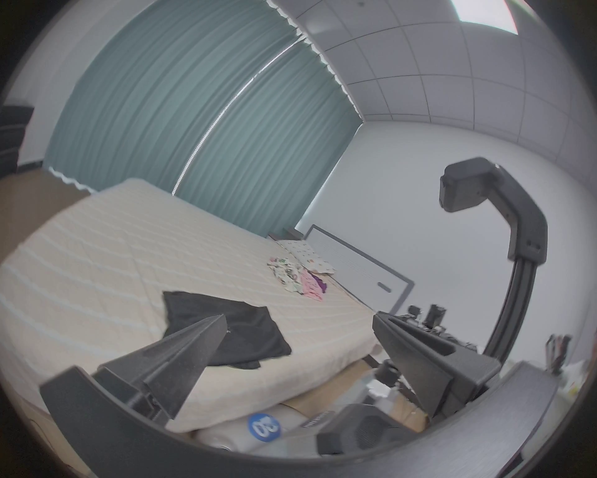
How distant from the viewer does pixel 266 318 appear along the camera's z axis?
499 millimetres

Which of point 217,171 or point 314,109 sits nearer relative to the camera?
point 217,171

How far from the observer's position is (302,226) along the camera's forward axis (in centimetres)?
241.8

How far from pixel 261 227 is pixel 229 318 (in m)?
1.893

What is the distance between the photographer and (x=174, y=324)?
0.255 metres

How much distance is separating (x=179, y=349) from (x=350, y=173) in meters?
2.494

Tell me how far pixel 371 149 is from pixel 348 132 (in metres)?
0.527

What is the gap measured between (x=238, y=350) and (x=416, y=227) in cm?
174.7

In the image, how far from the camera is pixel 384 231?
5.254 ft

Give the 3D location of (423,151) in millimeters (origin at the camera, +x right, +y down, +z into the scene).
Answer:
(1563, -1092, 1544)

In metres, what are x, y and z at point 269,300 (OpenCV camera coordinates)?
(-0.121, 0.259, 0.657)

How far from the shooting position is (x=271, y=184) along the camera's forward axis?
2015mm

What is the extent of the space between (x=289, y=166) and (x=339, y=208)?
869mm

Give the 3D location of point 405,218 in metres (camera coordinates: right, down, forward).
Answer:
(1.130, -0.220, 1.495)

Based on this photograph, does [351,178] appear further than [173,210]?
Yes

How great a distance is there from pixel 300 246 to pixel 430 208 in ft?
5.011

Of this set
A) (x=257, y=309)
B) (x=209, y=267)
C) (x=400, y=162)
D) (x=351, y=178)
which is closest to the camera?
(x=257, y=309)

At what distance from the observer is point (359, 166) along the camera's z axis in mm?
2110

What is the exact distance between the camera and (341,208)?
2076 millimetres

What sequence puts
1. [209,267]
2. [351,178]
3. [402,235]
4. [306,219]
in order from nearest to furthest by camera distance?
[209,267], [402,235], [351,178], [306,219]

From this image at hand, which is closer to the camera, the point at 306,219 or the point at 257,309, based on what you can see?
the point at 257,309

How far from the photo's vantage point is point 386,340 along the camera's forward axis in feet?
0.247

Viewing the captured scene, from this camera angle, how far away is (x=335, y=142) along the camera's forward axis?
2.246m
